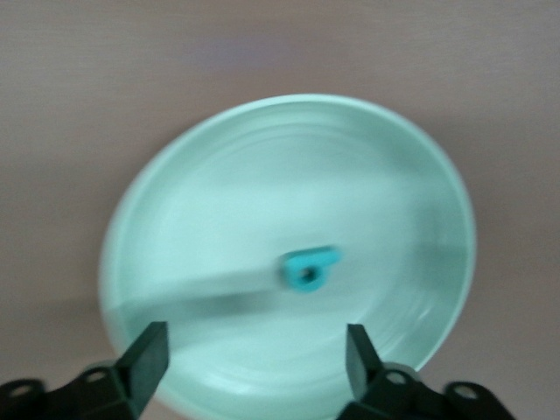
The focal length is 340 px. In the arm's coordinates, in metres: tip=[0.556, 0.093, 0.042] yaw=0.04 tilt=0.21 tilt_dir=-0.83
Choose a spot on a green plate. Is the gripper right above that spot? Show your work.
Green plate: at (281, 185)
Where the gripper would land: (254, 293)
Gap right in the picture ≈ 0.017 m
Gap up in the picture ≈ 0.065 m
Picture right, in the arm's axes = (cos(yaw), sin(yaw)) = (cos(0.04), sin(0.04)) = (0.999, 0.040)
Picture up, in the arm's axes = (-sin(yaw), cos(yaw)) = (-0.040, 0.999)
Move = gap right · picture right + gap up · picture up = 0.017 · (0.999, 0.040) + 0.065 · (-0.040, 0.999) = (0.014, 0.066) m
New position = tip + move = (0.556, 0.093) + (0.014, 0.066) = (0.570, 0.159) m
Length of the move = √(0.014² + 0.066²) = 0.067 m
Lined up (within 0.02 m)? 0.067 ≥ 0.02, so no
